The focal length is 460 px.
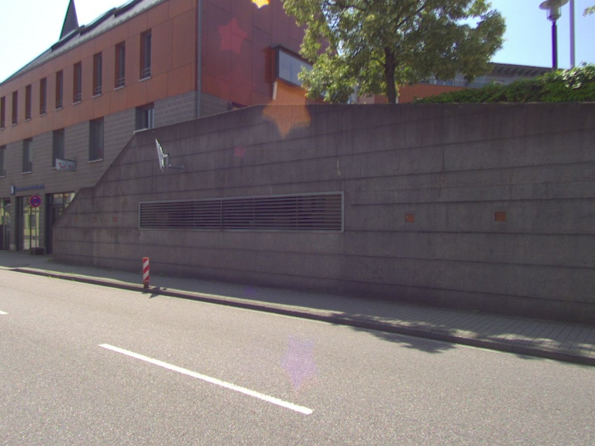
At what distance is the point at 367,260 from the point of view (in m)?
9.22

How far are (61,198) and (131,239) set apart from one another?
1110cm

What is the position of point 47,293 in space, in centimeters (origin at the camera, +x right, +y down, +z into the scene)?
(-565, 155, 972)

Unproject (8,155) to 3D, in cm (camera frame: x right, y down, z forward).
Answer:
(-1633, -373, 2394)

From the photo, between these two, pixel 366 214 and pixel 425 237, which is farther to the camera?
pixel 366 214

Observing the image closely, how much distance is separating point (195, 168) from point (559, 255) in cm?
834

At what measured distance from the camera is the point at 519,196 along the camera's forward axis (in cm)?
774

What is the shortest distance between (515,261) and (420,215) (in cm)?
169

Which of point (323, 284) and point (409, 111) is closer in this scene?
point (409, 111)

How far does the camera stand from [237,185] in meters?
11.2

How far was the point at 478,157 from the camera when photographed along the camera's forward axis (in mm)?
8062

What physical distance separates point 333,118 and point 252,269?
153 inches

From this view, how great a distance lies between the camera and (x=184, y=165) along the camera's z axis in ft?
40.4

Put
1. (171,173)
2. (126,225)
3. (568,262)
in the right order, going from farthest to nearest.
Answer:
1. (126,225)
2. (171,173)
3. (568,262)

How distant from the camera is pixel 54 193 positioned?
20.7 m

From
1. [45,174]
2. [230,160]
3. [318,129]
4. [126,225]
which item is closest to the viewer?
[318,129]

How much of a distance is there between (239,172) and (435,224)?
4.83 meters

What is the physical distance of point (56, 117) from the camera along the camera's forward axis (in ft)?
68.0

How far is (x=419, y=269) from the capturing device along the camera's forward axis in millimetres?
8586

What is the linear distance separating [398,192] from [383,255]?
3.94 ft

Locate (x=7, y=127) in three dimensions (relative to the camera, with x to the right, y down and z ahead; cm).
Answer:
(-1651, -528, 2406)

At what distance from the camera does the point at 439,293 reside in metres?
8.47
